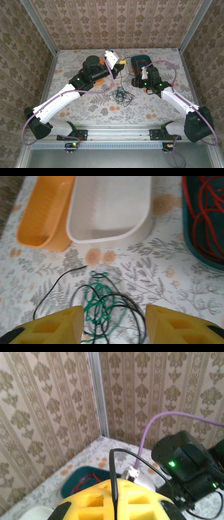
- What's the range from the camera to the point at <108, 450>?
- 0.763m
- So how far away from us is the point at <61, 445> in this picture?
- 0.673m
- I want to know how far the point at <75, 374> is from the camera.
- 0.643m
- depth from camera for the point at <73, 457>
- 0.735m
